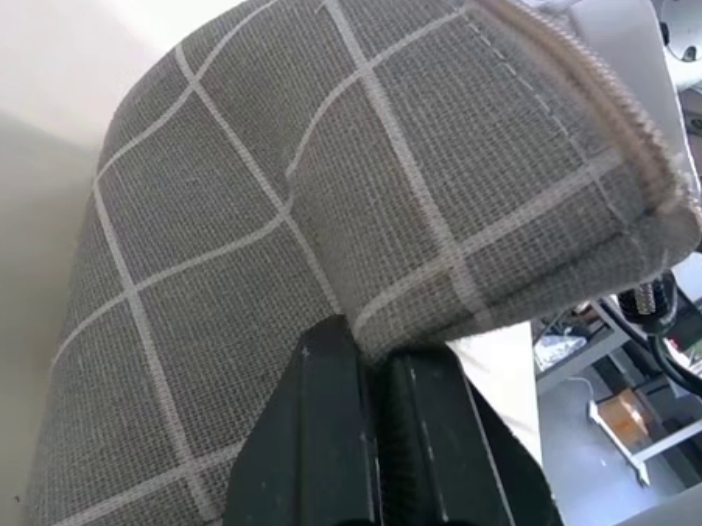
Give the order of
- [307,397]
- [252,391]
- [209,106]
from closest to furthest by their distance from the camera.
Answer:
[307,397], [252,391], [209,106]

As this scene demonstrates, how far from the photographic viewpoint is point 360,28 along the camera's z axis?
4.36 inches

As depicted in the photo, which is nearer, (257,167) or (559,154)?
(559,154)

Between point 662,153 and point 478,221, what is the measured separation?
0.074 feet

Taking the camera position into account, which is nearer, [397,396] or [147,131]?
[397,396]

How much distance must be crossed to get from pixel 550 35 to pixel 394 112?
0.03 m

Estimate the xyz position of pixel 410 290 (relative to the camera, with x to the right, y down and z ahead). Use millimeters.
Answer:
(7, 4, 80)

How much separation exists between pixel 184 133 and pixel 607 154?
92 mm

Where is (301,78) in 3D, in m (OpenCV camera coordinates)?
(-0.010, -0.034, 0.116)

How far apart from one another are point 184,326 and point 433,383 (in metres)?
0.06

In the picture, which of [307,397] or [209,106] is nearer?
[307,397]

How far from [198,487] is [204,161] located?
0.230ft

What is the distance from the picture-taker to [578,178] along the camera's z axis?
0.08 meters

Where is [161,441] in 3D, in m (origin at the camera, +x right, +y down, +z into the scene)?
(-0.030, 0.028, 0.095)

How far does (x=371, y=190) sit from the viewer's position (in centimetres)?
9.1

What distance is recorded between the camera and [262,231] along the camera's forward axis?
0.12 metres

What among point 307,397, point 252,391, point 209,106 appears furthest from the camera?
point 209,106

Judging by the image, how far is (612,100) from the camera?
0.263 ft

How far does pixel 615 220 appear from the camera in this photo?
76mm

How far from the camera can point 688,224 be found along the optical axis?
0.254 ft

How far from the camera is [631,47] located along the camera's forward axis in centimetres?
13.1

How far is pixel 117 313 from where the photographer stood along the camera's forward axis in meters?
0.12
